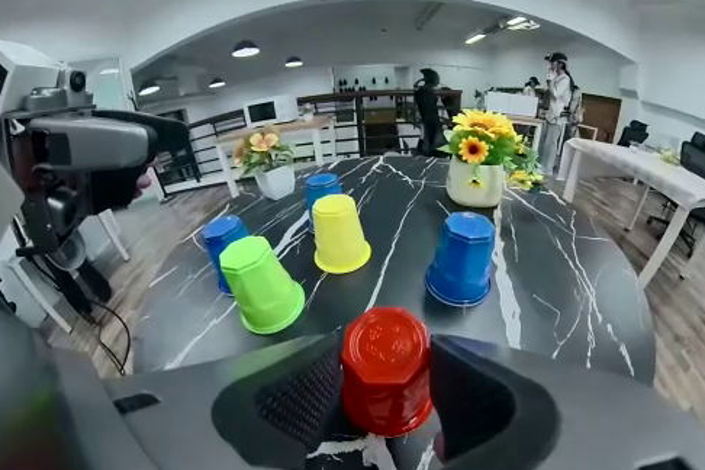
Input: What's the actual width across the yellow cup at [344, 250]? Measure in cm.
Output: 5.5
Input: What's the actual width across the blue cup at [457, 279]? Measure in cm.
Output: 5.4
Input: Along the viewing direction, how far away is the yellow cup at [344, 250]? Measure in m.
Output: 0.256
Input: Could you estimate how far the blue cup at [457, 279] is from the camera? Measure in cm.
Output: 20.6
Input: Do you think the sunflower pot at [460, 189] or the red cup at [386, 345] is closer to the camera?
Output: red cup
